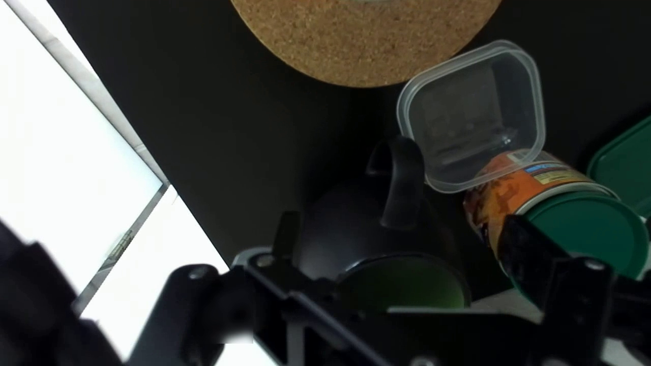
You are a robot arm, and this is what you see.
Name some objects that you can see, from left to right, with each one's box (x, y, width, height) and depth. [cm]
1. round cork trivet: [231, 0, 270, 87]; 23.4 cm
2. black mug: [293, 136, 176, 174]; 19.6 cm
3. green plastic lid: [338, 256, 131, 56]; 19.3 cm
4. clear plastic container: [397, 41, 148, 152]; 26.1 cm
5. orange jar with green lid: [464, 151, 185, 127]; 24.0 cm
6. green plastic lid: [524, 192, 125, 87]; 24.3 cm
7. green plastic lid: [587, 117, 64, 101]; 29.6 cm

